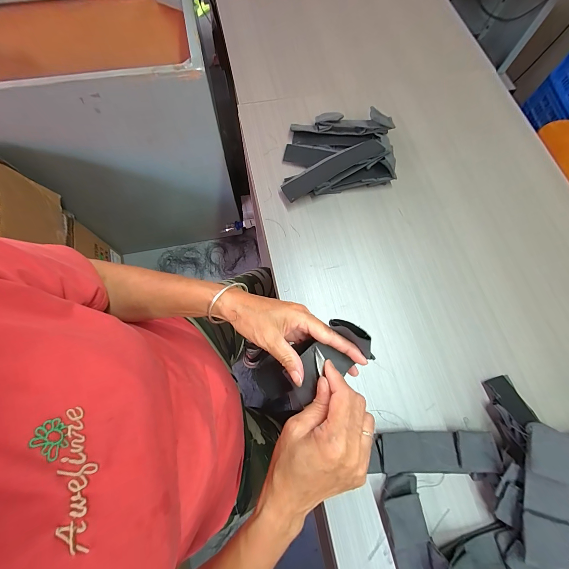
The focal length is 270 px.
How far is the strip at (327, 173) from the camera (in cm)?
46.3
